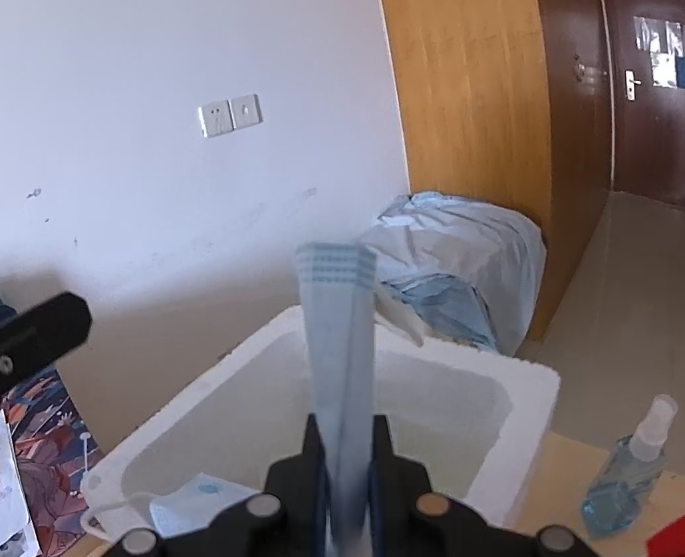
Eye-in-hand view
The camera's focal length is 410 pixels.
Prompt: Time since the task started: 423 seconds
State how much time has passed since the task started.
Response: 423 seconds have passed since the task started.

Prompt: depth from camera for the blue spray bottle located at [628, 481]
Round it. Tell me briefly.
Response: Somewhere near 18 centimetres.

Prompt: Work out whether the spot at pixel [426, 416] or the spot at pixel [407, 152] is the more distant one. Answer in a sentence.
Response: The spot at pixel [407, 152] sits farther back.

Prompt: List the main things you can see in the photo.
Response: Gripper, face masks, white box, spray bottle, wall sockets, cabinet, draped cloth, door

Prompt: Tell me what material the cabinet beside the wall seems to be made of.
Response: Wood or wood veneer

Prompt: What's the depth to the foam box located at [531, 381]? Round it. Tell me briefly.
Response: 17 centimetres or so.

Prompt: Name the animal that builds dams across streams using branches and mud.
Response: Beaver

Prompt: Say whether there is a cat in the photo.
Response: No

